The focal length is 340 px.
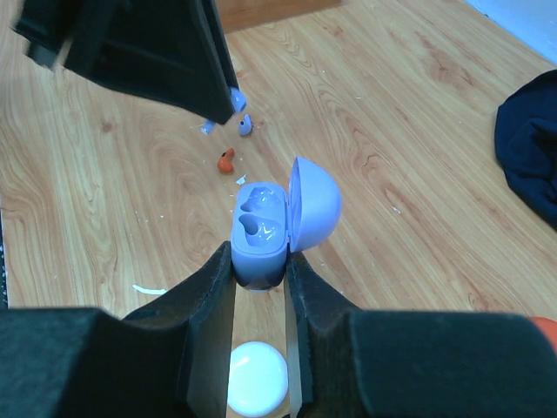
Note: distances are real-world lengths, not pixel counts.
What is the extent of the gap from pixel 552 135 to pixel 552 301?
16.0cm

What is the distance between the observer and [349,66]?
0.46 meters

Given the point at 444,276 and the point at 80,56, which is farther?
the point at 444,276

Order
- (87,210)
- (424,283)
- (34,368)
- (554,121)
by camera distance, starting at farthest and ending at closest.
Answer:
(554,121)
(87,210)
(424,283)
(34,368)

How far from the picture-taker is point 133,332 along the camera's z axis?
0.04 m

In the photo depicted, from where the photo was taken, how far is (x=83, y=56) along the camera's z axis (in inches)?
5.50

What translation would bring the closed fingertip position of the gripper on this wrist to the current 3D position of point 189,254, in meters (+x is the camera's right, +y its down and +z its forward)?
(-0.072, 0.024, 0.157)

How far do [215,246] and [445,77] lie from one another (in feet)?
1.25

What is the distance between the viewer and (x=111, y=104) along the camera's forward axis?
0.41 metres

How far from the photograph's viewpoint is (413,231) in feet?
1.07

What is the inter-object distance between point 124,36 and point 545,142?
388 millimetres

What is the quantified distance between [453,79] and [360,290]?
1.093ft

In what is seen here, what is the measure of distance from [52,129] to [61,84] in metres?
0.08

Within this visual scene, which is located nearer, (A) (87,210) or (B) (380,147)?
(A) (87,210)

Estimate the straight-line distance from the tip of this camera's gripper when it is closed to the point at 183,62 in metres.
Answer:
0.10

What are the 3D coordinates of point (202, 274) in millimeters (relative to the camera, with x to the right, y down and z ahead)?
(-23, 21, 105)

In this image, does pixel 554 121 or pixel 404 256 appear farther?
pixel 554 121

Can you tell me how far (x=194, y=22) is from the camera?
147mm

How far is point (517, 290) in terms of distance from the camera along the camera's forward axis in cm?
29.8

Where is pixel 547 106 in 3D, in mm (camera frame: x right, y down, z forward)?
(305, -112, 376)

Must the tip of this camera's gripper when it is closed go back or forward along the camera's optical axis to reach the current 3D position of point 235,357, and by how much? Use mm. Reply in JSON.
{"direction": "forward", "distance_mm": 95}

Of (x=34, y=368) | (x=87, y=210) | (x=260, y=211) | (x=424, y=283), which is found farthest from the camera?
(x=87, y=210)

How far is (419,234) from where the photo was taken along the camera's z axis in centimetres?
32.5

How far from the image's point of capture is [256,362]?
0.24 meters

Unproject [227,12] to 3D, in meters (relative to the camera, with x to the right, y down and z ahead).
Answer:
(-0.068, -0.271, 0.469)

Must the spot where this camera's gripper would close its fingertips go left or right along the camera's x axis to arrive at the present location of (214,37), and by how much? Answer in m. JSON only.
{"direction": "left", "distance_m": 0.026}

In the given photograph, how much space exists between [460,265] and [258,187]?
252 mm
